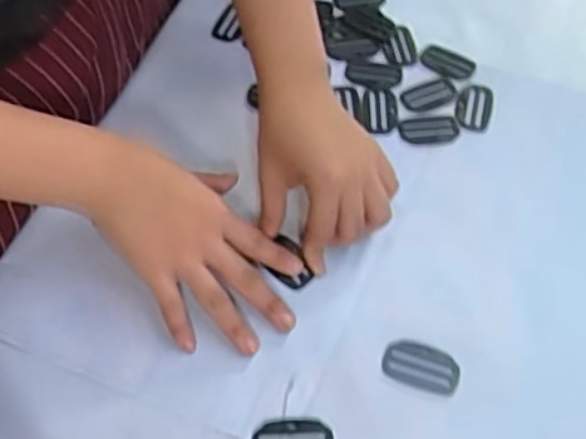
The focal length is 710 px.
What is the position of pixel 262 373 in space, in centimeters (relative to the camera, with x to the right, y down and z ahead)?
(-1.8, 9.4, 44.0)

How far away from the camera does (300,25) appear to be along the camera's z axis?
44.9 centimetres

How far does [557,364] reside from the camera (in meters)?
0.447

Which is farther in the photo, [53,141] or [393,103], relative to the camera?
[393,103]

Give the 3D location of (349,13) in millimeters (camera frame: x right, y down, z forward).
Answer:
(50, -183, 628)

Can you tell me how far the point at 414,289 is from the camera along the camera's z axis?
473mm

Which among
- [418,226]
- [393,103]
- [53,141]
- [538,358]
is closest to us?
[53,141]

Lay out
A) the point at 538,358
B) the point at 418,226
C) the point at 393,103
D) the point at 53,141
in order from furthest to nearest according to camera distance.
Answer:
the point at 393,103
the point at 418,226
the point at 538,358
the point at 53,141

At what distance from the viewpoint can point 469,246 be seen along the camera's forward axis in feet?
1.602

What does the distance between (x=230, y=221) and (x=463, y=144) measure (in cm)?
20.7

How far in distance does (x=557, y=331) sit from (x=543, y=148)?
0.152 metres

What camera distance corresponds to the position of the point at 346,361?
1.461ft

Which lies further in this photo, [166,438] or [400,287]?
[400,287]

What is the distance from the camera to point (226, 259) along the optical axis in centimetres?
43.0

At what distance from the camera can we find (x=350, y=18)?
62.5 cm

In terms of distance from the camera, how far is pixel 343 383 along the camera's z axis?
43.8cm

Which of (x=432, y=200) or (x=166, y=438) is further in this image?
(x=432, y=200)

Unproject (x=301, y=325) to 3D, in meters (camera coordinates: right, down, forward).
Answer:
(0.006, 0.068, 0.456)

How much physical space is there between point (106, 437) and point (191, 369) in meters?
0.062

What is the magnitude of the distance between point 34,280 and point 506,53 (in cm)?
41.6

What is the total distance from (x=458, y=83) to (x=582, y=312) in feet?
0.708

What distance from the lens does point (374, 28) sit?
0.614 metres
